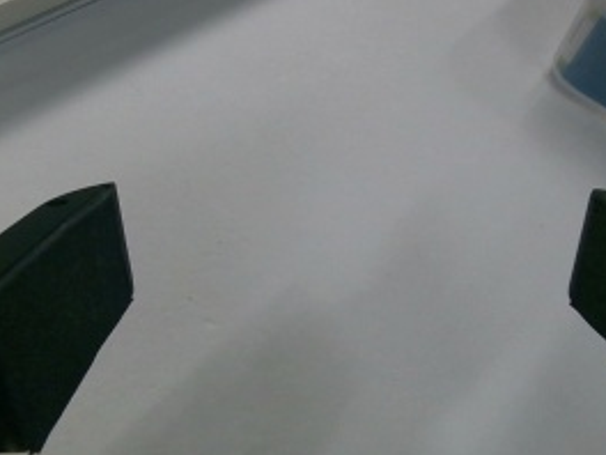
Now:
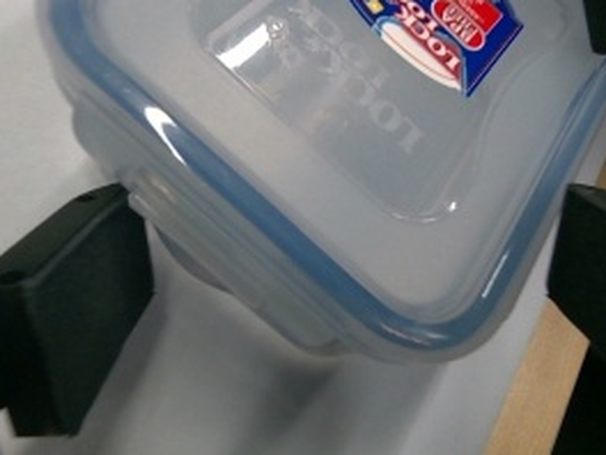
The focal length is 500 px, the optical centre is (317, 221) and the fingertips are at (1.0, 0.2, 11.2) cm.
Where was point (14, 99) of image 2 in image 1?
[357, 128]
